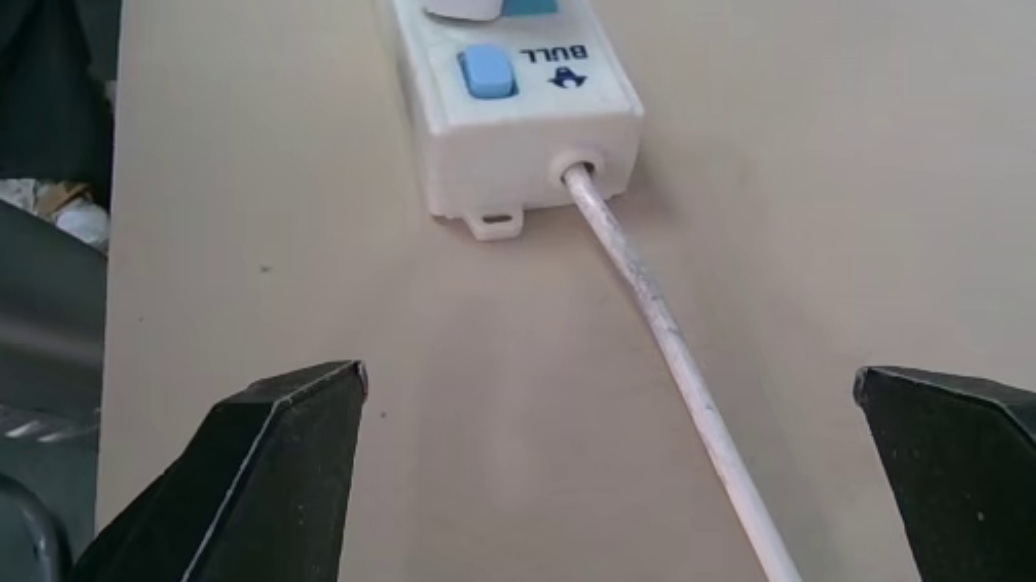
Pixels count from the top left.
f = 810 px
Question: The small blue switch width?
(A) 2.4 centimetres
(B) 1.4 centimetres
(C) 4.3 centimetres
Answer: (B)

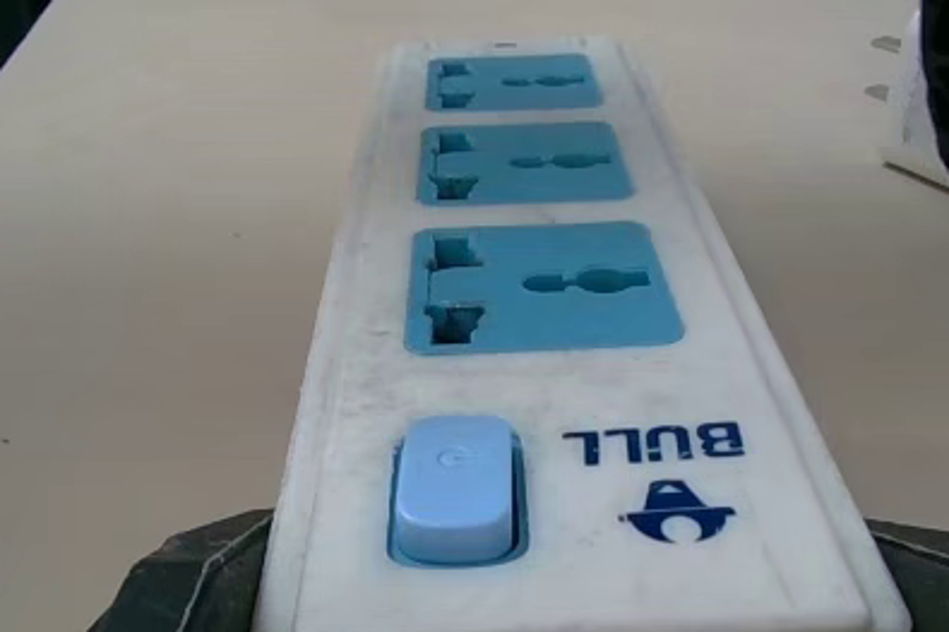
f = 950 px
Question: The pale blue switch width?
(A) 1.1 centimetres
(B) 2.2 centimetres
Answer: (A)

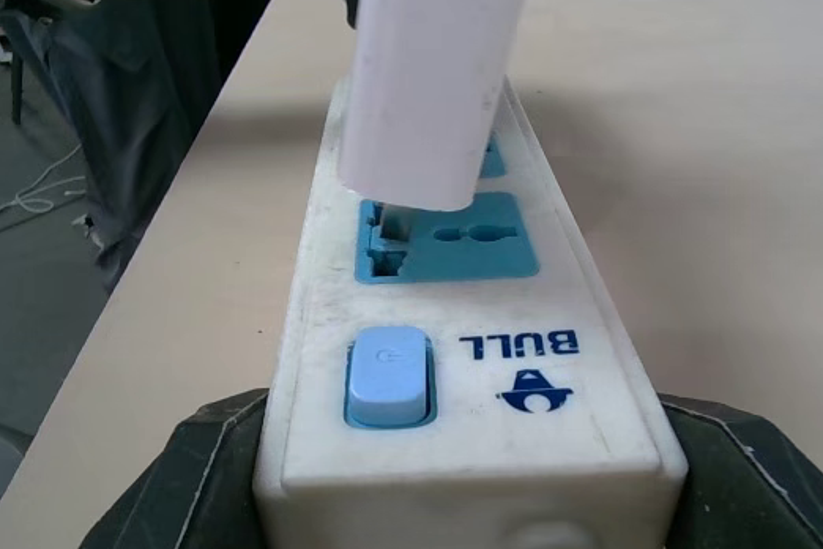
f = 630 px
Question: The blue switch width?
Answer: 1.1 centimetres

